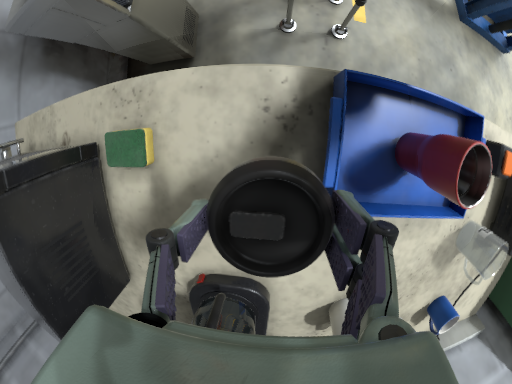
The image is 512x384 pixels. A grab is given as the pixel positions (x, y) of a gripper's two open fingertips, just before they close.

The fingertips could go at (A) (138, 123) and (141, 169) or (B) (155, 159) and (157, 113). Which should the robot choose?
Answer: A

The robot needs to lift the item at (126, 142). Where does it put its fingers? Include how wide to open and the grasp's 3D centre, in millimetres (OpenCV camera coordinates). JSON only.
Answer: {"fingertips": [[129, 123], [133, 169]], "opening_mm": 84, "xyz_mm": [-227, -82, 324]}

